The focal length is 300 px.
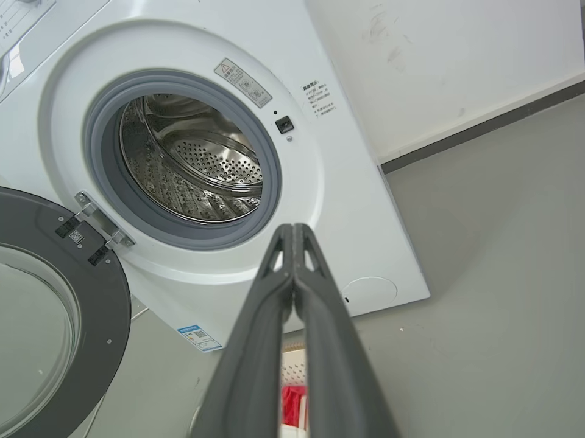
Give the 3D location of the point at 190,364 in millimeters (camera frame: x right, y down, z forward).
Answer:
(-298, 424, 867)

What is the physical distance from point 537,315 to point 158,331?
110.6 cm

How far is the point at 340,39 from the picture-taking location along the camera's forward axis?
0.863 metres

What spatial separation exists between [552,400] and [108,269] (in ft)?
2.556

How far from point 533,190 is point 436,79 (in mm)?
423

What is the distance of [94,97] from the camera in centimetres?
44.5

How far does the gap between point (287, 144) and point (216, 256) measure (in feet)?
0.958

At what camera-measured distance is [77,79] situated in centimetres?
43.0

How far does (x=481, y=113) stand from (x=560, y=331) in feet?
2.345

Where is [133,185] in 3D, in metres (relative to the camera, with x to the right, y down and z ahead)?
(-0.323, -0.067, 0.598)

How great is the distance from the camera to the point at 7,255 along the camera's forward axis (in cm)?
45.6

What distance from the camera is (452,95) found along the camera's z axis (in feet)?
3.051

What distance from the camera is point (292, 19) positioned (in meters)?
0.352

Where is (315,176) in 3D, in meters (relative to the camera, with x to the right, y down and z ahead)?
(0.036, -0.070, 0.492)

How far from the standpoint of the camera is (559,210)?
66.3 cm

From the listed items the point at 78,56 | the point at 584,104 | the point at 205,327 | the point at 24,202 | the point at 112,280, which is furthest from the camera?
the point at 584,104

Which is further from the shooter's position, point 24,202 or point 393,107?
point 393,107

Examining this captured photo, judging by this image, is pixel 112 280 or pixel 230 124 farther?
pixel 230 124

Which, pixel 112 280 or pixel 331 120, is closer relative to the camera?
pixel 331 120

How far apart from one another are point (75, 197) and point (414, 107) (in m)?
0.952

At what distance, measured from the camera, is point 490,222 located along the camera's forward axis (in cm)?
73.2

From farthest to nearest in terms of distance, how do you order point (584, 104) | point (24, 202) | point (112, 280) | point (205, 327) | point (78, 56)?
point (584, 104)
point (205, 327)
point (112, 280)
point (24, 202)
point (78, 56)

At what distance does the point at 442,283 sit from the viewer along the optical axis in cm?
67.6
